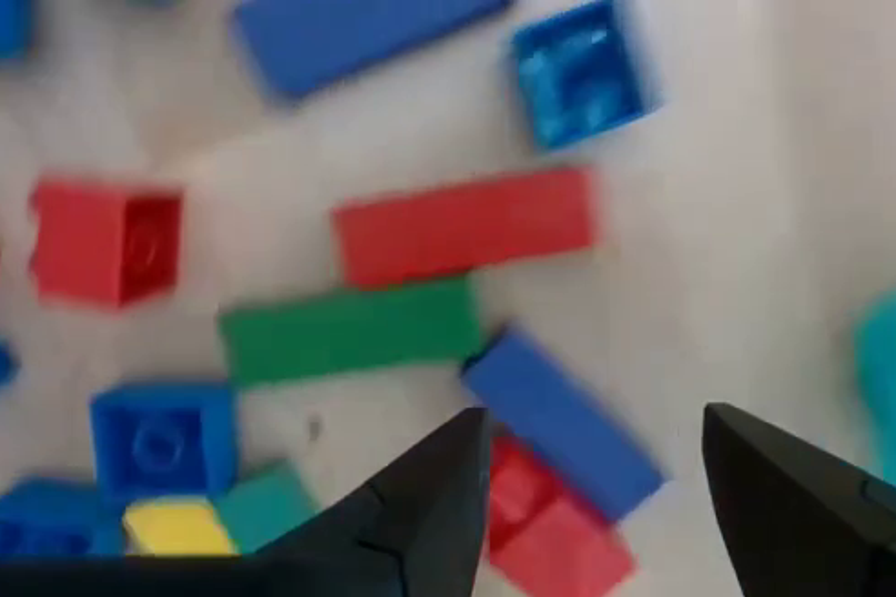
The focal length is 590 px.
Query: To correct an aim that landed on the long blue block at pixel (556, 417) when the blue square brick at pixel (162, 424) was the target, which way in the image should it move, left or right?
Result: Left
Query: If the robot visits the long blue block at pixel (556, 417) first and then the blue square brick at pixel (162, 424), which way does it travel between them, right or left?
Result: Left
